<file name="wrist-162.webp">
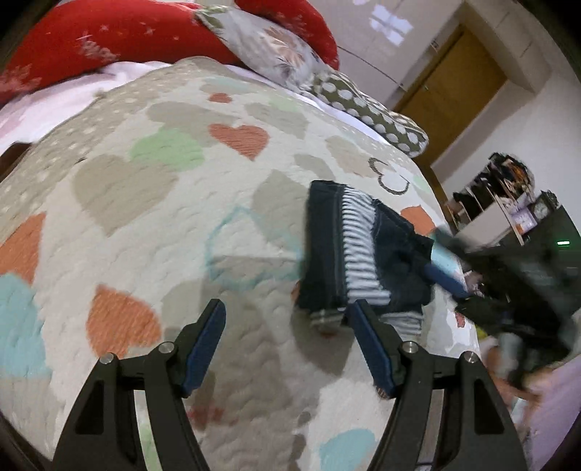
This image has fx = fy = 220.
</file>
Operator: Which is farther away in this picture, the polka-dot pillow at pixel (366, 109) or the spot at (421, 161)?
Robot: The spot at (421, 161).
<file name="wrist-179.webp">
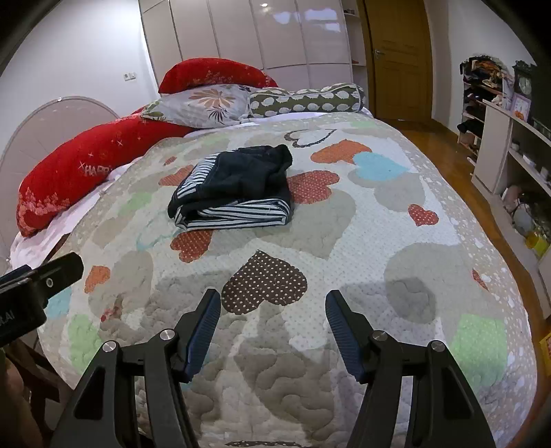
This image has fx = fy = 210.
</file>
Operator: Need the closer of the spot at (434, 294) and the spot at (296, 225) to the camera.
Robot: The spot at (434, 294).
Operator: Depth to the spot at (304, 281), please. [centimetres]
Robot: 19.0 centimeters.
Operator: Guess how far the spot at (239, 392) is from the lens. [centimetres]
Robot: 12.7 centimeters.
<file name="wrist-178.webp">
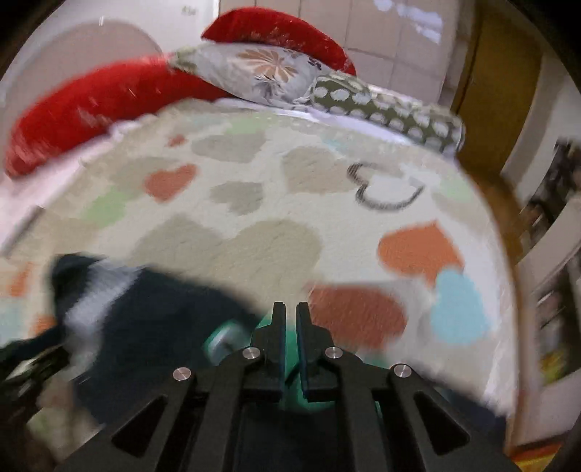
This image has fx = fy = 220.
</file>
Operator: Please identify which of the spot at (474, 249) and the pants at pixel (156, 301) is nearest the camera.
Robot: The pants at pixel (156, 301).
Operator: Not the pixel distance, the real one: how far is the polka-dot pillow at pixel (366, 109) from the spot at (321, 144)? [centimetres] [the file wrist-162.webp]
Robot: 33.6 centimeters.
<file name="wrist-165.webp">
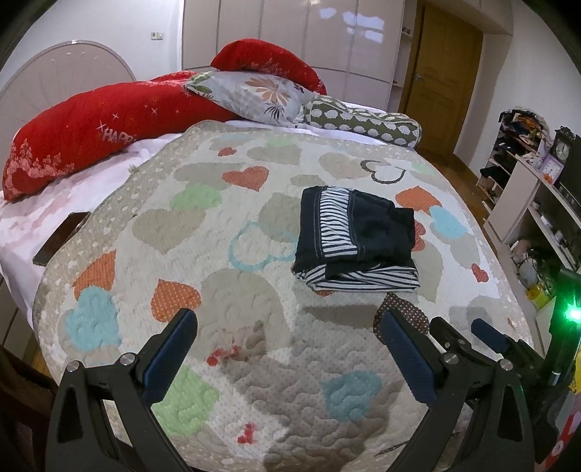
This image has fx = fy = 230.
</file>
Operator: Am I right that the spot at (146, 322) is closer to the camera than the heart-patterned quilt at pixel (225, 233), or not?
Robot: Yes.
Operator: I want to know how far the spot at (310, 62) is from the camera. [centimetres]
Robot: 163.2 centimeters.
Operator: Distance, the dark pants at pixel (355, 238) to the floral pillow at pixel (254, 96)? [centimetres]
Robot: 64.1 centimeters.
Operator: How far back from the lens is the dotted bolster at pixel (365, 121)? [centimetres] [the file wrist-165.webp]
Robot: 67.1 centimeters.
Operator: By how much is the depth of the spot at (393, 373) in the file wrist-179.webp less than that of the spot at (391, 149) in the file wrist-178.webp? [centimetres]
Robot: 33.3 centimeters.
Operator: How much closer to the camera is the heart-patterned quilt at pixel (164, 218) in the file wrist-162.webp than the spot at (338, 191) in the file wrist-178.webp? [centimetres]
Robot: 10.1 centimeters.
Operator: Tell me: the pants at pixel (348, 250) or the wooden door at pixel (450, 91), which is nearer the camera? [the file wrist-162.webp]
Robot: The pants.
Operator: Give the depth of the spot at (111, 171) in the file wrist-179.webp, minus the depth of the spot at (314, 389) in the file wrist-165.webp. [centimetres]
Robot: 45.7 centimeters.
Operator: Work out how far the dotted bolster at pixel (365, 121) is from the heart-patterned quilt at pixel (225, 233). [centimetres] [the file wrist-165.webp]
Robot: 63.3 centimeters.
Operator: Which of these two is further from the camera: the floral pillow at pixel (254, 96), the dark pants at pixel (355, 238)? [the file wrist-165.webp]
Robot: The floral pillow.
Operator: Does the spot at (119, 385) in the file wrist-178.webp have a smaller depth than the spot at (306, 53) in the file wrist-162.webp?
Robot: Yes.
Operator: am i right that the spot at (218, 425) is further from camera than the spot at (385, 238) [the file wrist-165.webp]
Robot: No.
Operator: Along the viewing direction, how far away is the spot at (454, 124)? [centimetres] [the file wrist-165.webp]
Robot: 213.9 centimeters.
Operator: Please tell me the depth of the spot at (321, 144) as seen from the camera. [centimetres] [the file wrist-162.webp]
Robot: 38.3 centimeters.
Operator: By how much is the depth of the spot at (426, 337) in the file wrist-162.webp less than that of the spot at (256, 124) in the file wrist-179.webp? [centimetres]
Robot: 38.4 centimeters.
